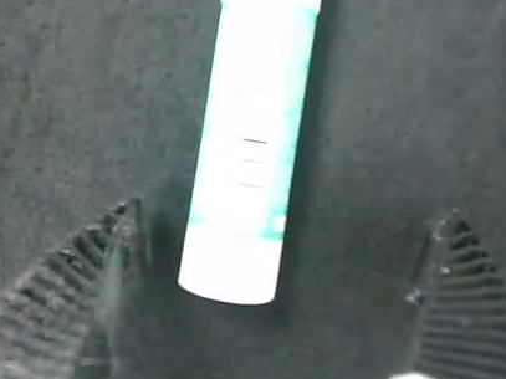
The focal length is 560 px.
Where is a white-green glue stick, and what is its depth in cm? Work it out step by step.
Location: (255, 100)
Edge pixels: (209, 86), (303, 101)
Apparent span = √((303 - 209)² + (101 - 86)²) = 95 px
True span ≈ 2.4 cm
Depth = focal length · true span / apparent span = 560 · 2.4 / 95 = 14.1 cm
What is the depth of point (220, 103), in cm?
13.7
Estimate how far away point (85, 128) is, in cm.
15.6
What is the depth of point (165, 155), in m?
0.154
